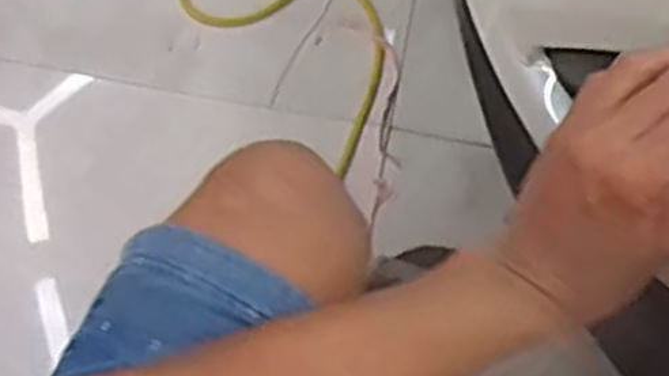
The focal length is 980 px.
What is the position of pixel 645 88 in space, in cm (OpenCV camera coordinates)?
(12.5, -4.1, 40.5)

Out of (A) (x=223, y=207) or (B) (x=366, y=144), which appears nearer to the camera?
(A) (x=223, y=207)

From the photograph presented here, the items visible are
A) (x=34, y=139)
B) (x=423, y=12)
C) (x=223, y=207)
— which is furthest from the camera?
(x=423, y=12)

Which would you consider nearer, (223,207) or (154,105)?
(223,207)

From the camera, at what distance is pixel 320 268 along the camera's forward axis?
45.7cm

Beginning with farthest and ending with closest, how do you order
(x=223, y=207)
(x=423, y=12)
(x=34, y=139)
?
(x=423, y=12) > (x=34, y=139) > (x=223, y=207)

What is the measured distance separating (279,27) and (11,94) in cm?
32.3

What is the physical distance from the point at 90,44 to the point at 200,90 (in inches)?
5.75

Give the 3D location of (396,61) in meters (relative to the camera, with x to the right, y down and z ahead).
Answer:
(0.072, -0.149, 1.153)

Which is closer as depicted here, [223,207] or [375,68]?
[223,207]

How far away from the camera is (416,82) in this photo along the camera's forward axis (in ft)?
3.765

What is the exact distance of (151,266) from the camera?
17.55 inches

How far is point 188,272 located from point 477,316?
0.126 m

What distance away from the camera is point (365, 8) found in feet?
3.851

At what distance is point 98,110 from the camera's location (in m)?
1.104

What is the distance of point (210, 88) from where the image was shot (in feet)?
3.682

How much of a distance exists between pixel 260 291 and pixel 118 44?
0.769m

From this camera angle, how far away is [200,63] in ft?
3.708

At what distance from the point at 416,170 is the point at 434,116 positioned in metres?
0.102

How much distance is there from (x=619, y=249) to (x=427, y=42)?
79.1cm

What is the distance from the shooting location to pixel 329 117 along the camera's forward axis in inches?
44.08

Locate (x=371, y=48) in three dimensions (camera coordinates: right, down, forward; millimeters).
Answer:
(44, -165, 1153)

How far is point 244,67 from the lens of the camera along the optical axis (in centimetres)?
113.9
